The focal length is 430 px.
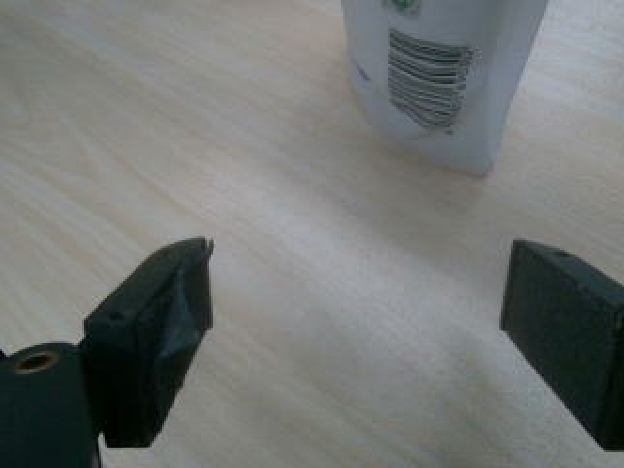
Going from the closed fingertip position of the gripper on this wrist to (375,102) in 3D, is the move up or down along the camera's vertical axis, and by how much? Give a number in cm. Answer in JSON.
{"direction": "up", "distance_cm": 5.4}

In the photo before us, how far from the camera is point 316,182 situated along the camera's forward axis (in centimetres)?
15.5

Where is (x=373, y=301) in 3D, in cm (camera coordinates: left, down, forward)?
(-1.9, 2.1, 13.1)

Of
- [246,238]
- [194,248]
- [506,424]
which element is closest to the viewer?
[194,248]

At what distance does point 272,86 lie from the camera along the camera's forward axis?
0.181 meters

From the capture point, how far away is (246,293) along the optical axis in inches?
5.40

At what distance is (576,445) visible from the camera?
106mm

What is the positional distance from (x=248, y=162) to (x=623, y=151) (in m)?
0.134

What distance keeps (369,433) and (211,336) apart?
0.179 ft

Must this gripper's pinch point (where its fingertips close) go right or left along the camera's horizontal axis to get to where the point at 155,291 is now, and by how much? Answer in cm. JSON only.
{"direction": "left", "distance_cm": 3.6}

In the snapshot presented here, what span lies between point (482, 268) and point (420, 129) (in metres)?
0.051

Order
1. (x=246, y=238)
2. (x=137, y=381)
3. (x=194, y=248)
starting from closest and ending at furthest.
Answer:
1. (x=137, y=381)
2. (x=194, y=248)
3. (x=246, y=238)

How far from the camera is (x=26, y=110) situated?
193mm

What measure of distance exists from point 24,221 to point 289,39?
0.135m

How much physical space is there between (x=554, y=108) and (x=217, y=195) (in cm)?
13.1

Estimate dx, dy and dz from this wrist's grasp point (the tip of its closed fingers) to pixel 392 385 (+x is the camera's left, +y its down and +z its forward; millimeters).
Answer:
(-13, 36, 6)

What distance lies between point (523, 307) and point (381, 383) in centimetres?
4.8

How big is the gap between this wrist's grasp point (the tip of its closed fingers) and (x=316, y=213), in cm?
3.9

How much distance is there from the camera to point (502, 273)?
0.426ft

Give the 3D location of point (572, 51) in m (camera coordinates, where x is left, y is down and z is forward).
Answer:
(-0.106, -0.075, 0.170)

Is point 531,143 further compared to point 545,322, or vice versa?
point 531,143

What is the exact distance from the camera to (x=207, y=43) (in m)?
0.200

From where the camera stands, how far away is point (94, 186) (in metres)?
0.166

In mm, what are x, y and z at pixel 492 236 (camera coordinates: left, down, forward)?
(-58, 1, 136)

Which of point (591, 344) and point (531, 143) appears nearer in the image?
point (591, 344)

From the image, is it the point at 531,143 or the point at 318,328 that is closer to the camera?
the point at 318,328

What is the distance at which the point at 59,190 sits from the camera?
6.59 inches
